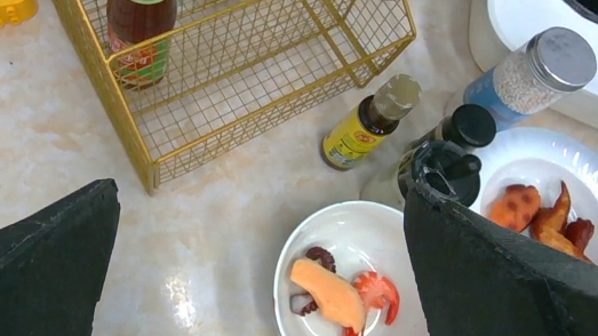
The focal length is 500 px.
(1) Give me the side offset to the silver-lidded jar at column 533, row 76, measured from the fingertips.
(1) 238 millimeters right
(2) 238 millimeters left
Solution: (1) 238 millimeters right
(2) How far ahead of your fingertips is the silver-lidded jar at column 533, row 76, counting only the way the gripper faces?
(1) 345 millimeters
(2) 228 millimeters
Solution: (2) 228 millimeters
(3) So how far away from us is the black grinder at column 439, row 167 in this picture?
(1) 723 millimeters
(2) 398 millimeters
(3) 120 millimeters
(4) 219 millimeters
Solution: (2) 398 millimeters
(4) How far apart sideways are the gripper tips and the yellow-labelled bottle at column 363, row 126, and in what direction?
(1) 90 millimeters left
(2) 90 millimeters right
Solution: (2) 90 millimeters right
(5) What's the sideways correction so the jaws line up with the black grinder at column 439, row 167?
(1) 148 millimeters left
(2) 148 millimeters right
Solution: (2) 148 millimeters right
